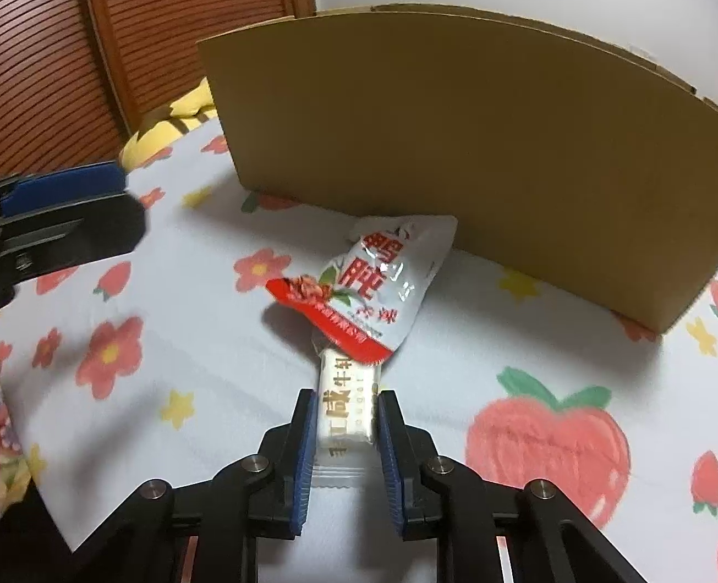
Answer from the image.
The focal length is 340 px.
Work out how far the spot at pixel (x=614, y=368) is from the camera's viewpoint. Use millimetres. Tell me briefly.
The spot at pixel (x=614, y=368) sits 126 millimetres from the camera.

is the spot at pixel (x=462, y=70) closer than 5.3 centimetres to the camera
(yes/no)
No

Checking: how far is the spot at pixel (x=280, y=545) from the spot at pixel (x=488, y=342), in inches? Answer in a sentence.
As the crow flies, the spot at pixel (x=280, y=545) to the spot at pixel (x=488, y=342) is 4.7 inches.

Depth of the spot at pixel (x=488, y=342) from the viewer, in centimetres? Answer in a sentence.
The distance from the camera to the spot at pixel (x=488, y=342) is 14.3 centimetres.

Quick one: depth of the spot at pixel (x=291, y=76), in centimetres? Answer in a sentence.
In this image, the depth of the spot at pixel (x=291, y=76) is roughly 14.5 centimetres.

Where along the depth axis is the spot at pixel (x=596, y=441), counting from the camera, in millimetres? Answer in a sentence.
The spot at pixel (x=596, y=441) is at a depth of 106 millimetres.

